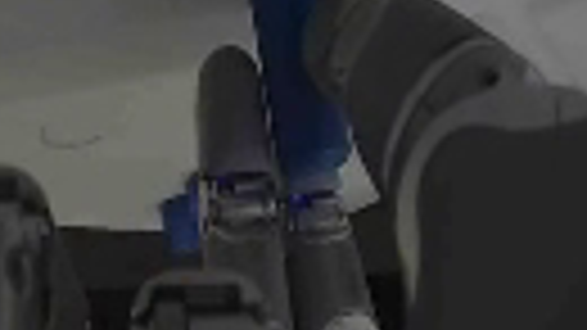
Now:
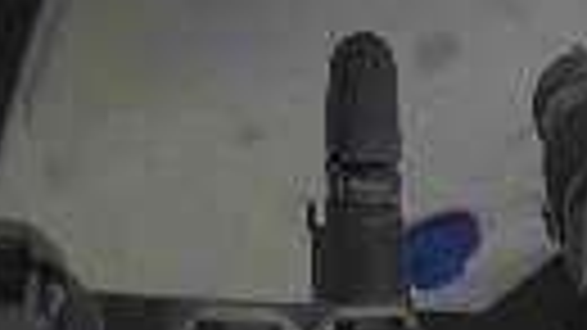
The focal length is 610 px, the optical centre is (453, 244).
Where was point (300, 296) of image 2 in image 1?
[69, 231]
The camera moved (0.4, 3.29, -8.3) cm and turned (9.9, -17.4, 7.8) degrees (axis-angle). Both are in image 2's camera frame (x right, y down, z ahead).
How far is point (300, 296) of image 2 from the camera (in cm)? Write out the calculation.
In image 1: (69, 231)
Lens distortion: too large to triangulate
Estimated depth ~ 35.4 cm
